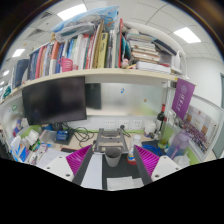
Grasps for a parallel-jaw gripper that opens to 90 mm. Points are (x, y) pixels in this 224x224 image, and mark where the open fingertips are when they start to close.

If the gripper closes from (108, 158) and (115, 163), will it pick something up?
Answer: No

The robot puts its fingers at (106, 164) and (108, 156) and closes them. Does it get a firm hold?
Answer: Yes

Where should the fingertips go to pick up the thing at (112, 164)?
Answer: [[104, 160], [121, 160]]

